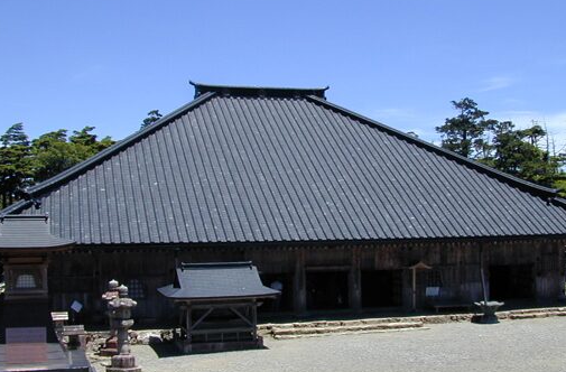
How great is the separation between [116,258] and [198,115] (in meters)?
9.00

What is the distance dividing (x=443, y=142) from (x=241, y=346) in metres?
43.7

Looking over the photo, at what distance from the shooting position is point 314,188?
82.8ft

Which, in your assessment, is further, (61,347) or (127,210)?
(127,210)

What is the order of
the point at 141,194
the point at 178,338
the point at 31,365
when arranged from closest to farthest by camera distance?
the point at 31,365 < the point at 178,338 < the point at 141,194

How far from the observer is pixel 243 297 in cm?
1893

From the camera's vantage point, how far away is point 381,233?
22974 mm

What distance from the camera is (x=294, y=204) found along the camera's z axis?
2403 cm

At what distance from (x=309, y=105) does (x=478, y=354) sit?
16.5 meters

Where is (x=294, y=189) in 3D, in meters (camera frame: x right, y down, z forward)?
(0.39, 0.13, 24.98)

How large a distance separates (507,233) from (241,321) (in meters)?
9.78

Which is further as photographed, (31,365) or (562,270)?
(562,270)

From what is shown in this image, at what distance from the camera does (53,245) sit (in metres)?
16.0

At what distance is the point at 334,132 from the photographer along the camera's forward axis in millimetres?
29591

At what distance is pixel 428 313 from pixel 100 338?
10.7 m

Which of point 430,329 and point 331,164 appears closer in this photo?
point 430,329

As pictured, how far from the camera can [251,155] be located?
88.0ft

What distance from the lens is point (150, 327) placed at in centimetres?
2149

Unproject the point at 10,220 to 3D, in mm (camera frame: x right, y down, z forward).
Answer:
(-6399, 803, 17168)

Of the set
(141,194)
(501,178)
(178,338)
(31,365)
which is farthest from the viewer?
(501,178)

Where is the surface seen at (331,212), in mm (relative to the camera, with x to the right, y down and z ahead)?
(1590, 868, 23850)

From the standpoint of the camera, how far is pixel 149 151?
25.8 metres

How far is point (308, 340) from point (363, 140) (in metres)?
11.0
